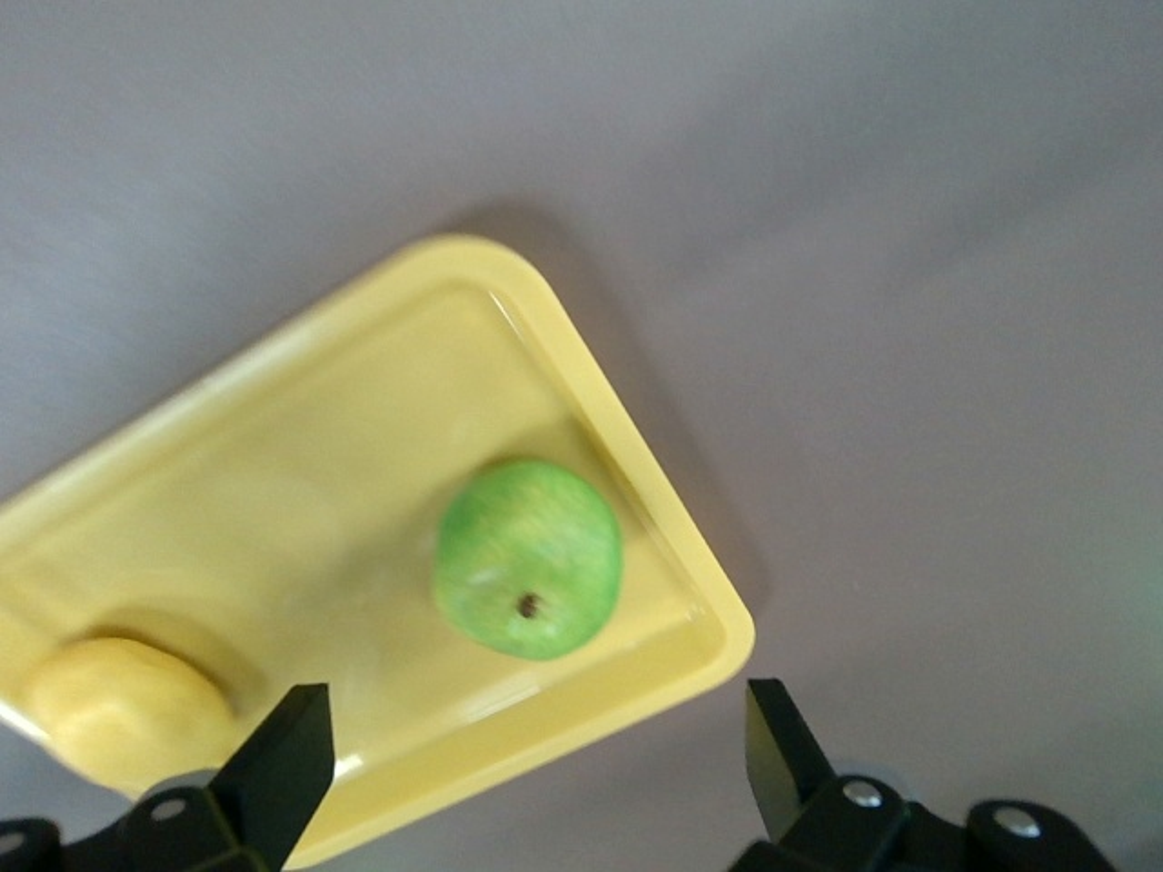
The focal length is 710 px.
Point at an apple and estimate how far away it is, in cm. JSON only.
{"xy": [527, 582], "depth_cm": 27.0}
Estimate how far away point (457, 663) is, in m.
0.380
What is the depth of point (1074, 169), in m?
0.281
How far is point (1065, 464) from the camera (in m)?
0.356
